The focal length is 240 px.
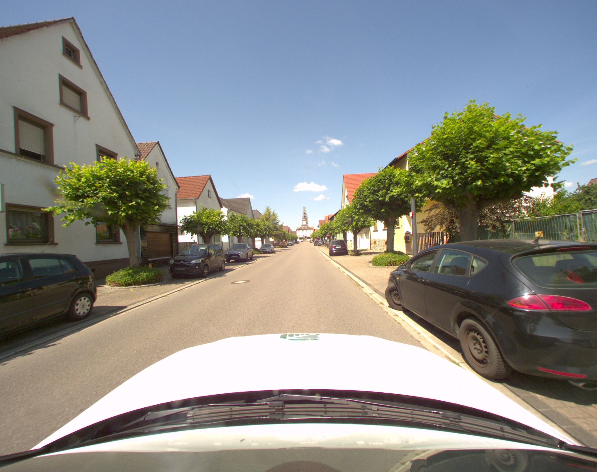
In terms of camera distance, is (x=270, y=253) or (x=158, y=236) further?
(x=270, y=253)

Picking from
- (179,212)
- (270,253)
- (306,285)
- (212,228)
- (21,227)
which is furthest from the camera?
(270,253)

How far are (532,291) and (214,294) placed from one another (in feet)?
24.1

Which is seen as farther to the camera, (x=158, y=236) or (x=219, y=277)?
(x=158, y=236)

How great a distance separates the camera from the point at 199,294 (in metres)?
7.78

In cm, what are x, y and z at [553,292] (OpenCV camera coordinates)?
(237, 52, 227)

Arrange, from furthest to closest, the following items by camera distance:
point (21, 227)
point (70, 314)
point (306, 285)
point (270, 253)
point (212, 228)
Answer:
point (270, 253) > point (212, 228) > point (21, 227) > point (306, 285) > point (70, 314)

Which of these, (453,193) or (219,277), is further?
(219,277)

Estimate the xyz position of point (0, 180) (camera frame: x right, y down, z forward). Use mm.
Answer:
(-10265, -1868, 8316)

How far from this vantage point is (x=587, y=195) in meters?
33.6

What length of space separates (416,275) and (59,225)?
538 inches

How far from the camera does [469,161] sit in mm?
4982

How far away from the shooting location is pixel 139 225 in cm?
1038

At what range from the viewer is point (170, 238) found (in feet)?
62.3

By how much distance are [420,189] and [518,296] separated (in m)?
5.27

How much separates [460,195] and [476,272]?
157 inches

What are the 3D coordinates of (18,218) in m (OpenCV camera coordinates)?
(-10.68, -0.63, 9.18)

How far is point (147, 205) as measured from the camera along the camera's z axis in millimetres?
10022

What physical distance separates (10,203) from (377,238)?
25804 millimetres

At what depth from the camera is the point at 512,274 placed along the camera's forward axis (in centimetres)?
240

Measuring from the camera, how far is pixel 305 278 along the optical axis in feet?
32.1

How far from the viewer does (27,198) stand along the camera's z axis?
913 centimetres

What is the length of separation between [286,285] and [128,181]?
7096mm
